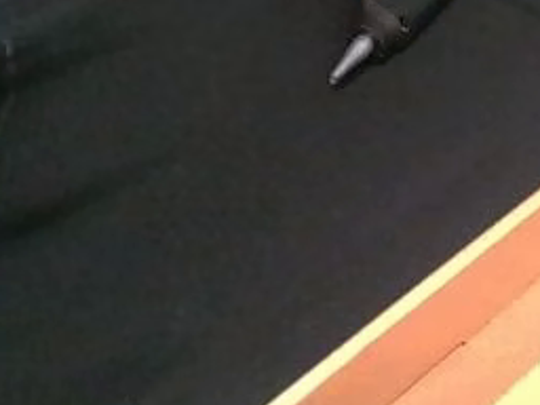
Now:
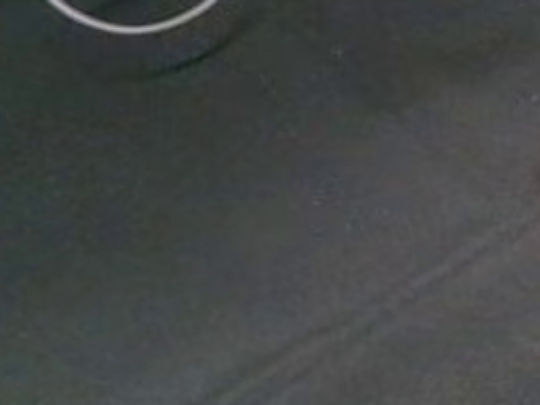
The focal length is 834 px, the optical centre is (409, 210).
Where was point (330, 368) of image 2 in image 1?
out of view
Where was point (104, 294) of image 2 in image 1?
out of view
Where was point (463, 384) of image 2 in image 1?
out of view
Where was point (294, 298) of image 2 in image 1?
out of view
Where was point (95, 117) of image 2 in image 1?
out of view
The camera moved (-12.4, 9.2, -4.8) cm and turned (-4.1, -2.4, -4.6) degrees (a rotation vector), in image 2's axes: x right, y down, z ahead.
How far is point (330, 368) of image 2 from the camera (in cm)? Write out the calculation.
Match in image 1: out of view, so can't triangulate
Estimated depth ≈ 24.8 cm
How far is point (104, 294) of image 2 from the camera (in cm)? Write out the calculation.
Match in image 1: out of view, so can't triangulate
Estimated depth ≈ 26.5 cm
